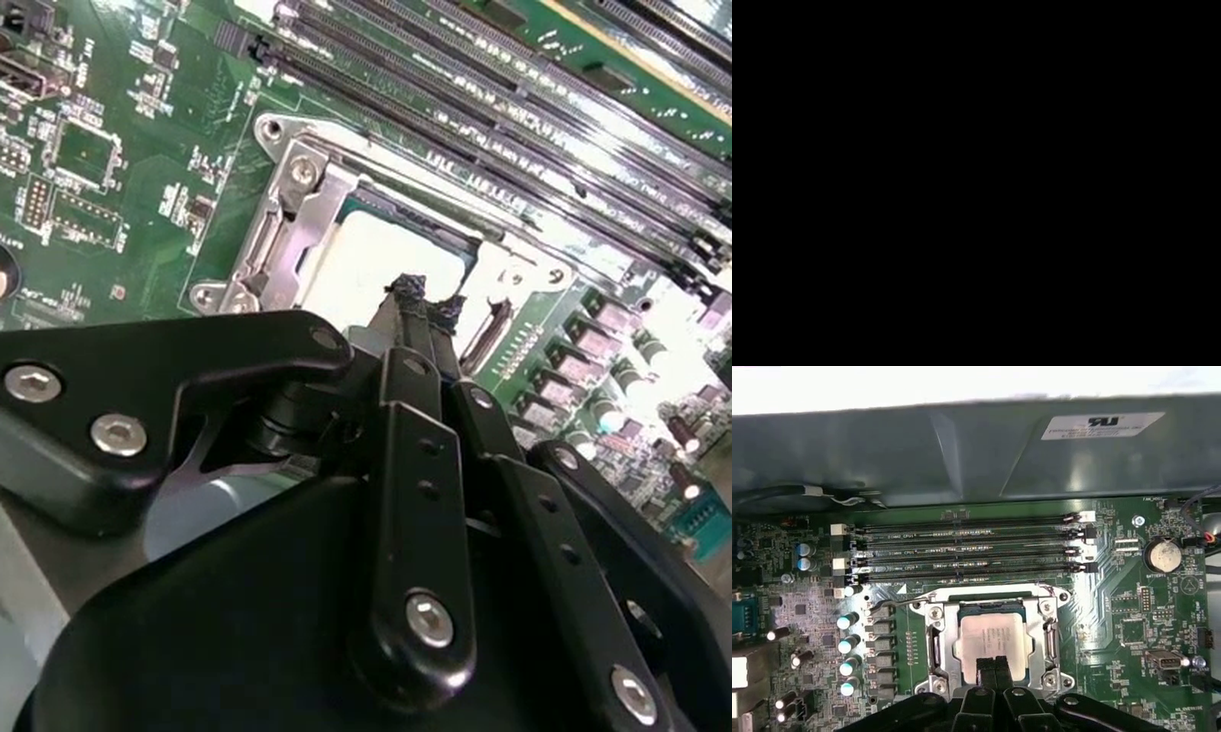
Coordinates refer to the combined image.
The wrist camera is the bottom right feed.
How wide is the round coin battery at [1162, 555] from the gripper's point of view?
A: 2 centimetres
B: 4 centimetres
A
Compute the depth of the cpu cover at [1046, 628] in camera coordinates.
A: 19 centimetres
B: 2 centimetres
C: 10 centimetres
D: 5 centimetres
A
